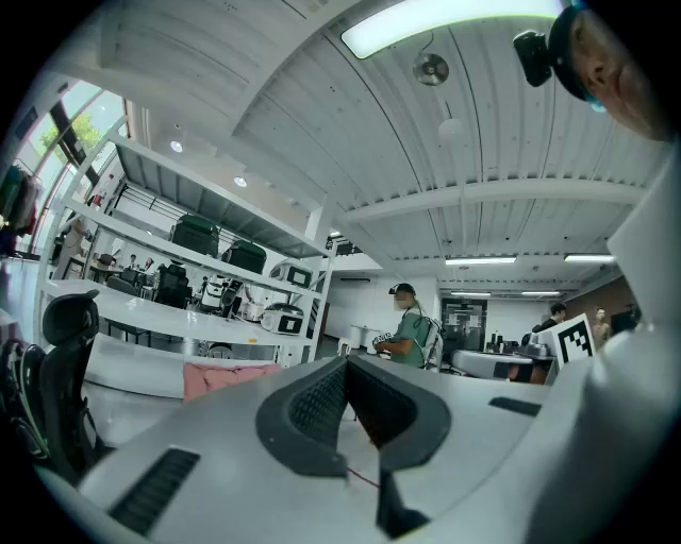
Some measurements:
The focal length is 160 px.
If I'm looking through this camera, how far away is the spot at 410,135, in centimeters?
111.8 centimeters.
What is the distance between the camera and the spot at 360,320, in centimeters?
489.8 centimeters.
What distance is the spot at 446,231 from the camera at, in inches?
91.6 inches.
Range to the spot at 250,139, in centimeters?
128.5 centimeters.
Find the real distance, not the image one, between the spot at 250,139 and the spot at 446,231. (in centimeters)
298.4 centimeters.
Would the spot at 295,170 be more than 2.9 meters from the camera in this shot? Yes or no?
No.
